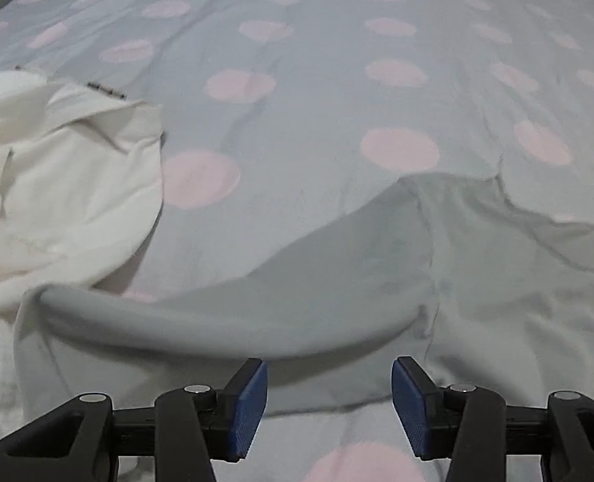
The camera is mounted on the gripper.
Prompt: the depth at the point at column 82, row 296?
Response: Roughly 220 millimetres from the viewpoint.

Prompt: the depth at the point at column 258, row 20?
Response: Roughly 611 millimetres from the viewpoint.

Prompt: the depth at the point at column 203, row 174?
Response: Roughly 390 millimetres from the viewpoint.

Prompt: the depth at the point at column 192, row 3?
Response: Roughly 658 millimetres from the viewpoint.

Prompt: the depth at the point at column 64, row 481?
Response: Roughly 61 millimetres from the viewpoint.

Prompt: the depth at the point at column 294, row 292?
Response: Roughly 317 millimetres from the viewpoint.

